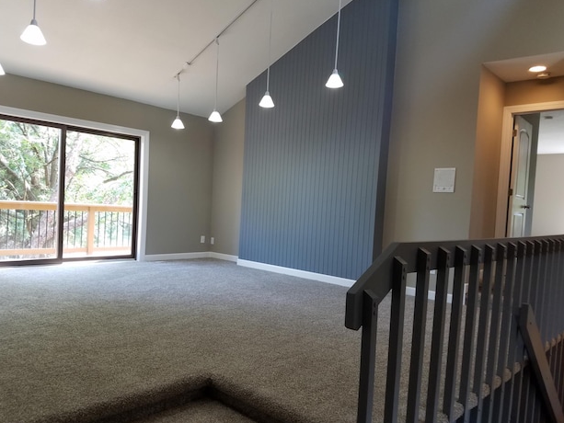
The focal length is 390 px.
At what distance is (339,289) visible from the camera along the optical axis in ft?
14.6

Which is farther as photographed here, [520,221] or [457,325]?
[520,221]

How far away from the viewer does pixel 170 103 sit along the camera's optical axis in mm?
5885

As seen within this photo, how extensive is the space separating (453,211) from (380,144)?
3.48ft

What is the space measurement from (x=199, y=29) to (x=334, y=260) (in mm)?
3162

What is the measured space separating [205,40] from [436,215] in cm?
340

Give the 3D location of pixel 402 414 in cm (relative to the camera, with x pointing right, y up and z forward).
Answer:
(54, -90, 172)

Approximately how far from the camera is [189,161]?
6296 millimetres

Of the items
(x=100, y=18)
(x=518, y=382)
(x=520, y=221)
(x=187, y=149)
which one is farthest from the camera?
(x=187, y=149)

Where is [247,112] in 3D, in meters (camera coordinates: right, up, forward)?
(-0.53, 1.49, 5.86)

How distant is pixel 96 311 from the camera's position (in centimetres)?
309

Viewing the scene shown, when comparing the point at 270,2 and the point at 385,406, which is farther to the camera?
the point at 270,2

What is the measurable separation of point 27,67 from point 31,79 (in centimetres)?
24

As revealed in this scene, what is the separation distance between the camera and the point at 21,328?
2.59m

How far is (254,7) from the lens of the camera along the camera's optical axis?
4.40 m

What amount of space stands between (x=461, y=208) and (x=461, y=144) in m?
0.66

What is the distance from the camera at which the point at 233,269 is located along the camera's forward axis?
5.39 m

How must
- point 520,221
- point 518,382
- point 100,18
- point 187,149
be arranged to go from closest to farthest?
point 518,382 → point 100,18 → point 520,221 → point 187,149

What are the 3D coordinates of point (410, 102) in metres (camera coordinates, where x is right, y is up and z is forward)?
(1.45, 1.23, 4.40)

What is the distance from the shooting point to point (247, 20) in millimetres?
4561

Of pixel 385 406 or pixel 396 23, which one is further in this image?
pixel 396 23

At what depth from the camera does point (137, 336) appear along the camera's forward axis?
8.38ft

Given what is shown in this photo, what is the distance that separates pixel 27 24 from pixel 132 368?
3744 mm
